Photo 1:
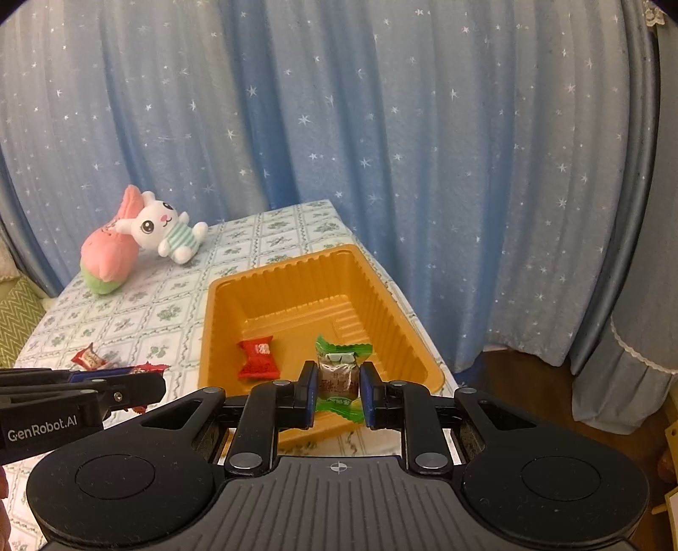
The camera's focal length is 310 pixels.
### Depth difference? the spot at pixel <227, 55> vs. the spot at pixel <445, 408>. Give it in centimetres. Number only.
46.3

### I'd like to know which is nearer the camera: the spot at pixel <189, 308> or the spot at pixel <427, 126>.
spot at pixel <189, 308>

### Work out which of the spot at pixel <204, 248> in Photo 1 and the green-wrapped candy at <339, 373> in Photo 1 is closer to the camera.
green-wrapped candy at <339, 373> in Photo 1

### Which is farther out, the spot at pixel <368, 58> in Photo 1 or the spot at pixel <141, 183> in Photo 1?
spot at pixel <141, 183> in Photo 1

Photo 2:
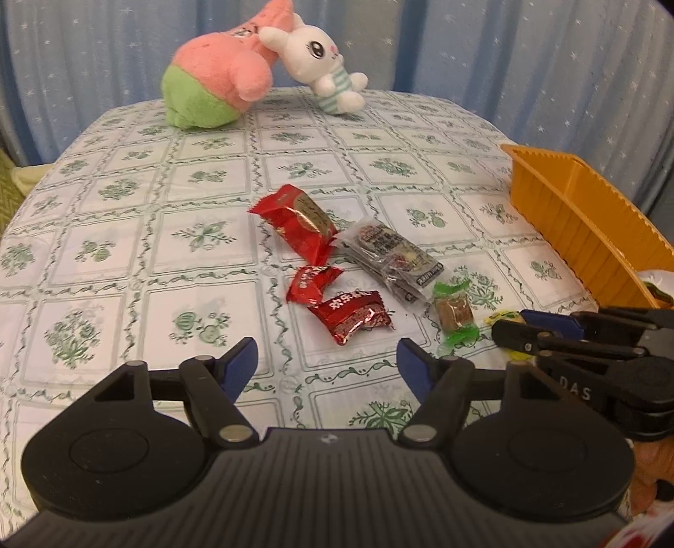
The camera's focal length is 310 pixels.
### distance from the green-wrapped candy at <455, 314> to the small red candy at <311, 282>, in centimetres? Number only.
9.4

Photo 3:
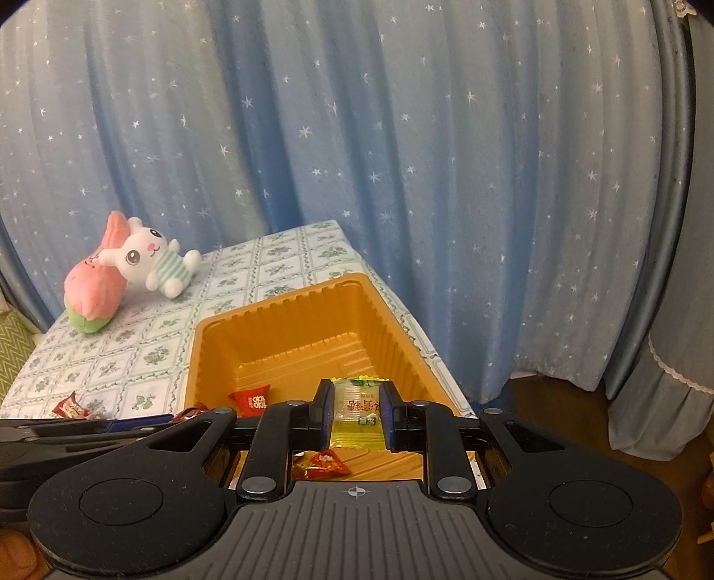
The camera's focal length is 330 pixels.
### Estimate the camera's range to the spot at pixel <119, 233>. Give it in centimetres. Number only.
51.3

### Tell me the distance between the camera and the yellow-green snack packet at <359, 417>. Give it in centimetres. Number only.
12.6

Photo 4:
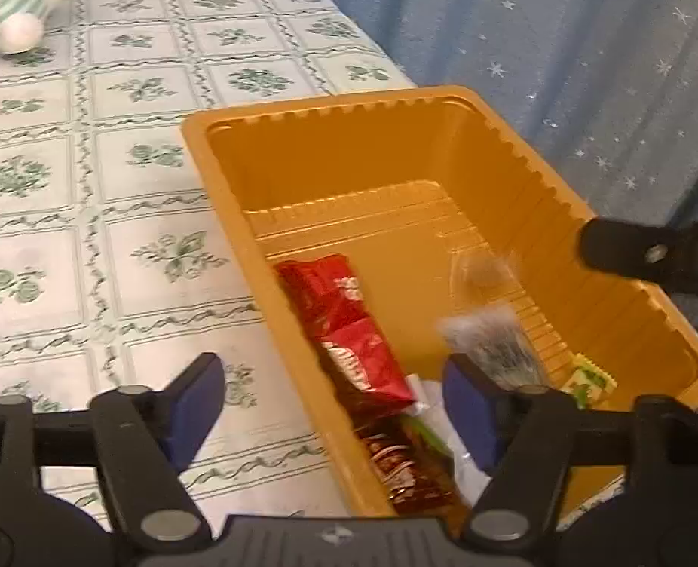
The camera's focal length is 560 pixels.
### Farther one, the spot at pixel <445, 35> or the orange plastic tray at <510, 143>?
spot at pixel <445, 35>

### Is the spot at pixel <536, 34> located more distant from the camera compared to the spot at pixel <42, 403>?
Yes

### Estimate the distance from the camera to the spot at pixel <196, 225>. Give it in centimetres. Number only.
32.9

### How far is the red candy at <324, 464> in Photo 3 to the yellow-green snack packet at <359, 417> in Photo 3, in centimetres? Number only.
15.3

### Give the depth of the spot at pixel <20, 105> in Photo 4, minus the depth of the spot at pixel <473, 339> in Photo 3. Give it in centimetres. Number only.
-59.4

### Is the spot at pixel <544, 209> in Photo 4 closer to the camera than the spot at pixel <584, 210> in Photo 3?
Yes

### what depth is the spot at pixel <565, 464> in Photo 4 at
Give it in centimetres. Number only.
7.8

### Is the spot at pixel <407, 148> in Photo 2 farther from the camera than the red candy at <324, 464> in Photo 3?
Yes

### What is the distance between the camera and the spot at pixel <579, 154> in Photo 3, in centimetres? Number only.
67.7

